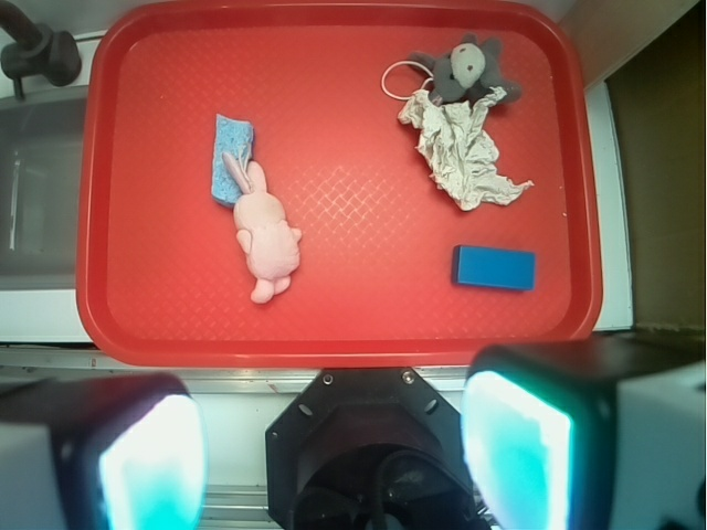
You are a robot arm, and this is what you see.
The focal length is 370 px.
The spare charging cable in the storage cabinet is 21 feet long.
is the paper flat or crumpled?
It's crumpled.
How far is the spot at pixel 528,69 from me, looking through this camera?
~29.9cm
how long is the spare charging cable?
The spare charging cable is 21 feet long.
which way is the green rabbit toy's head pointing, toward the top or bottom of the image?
The rabbit toy is pink, not green, and its head points toward the top of the image.
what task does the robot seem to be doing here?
It looks like a pick-and-place job with small objects on a tray, though nothing is being gripped yet.
